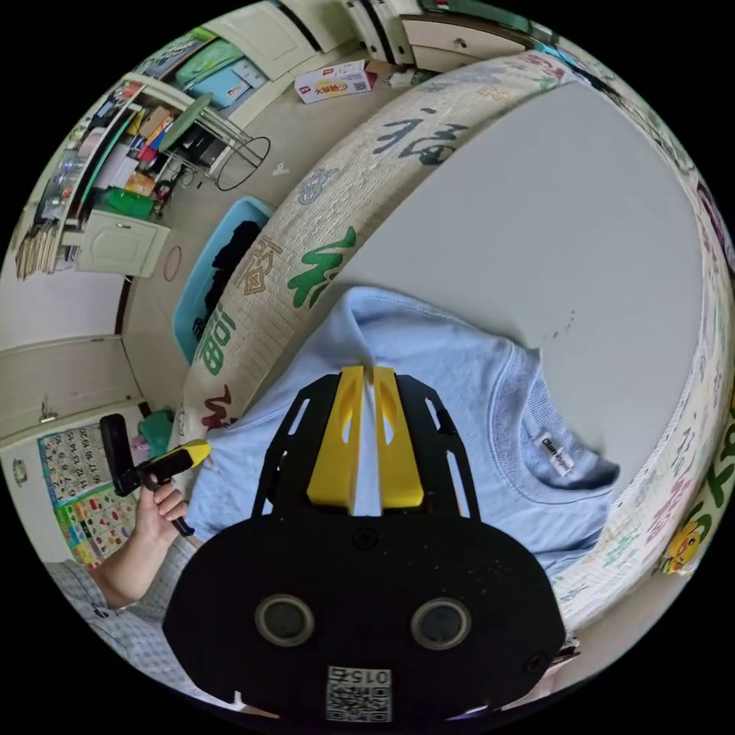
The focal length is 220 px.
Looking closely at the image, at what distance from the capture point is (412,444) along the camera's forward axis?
0.248 ft

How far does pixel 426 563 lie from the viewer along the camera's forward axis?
1.51 inches

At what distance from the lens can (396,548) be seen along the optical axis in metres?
0.042

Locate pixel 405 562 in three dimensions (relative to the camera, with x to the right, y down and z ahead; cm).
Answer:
(0.8, 4.5, 3.9)

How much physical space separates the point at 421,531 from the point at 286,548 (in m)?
0.034

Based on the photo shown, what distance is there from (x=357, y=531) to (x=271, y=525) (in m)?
0.023

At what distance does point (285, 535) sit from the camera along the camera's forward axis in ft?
0.143

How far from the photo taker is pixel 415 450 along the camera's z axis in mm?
74

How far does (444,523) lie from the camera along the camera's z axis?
47mm

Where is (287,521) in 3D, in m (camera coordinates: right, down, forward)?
(-0.022, 0.039, 0.047)

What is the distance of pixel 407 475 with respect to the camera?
0.065 m

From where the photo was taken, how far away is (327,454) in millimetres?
72

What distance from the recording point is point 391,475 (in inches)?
2.57

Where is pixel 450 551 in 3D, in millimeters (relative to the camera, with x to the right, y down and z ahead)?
(20, 44, 40)
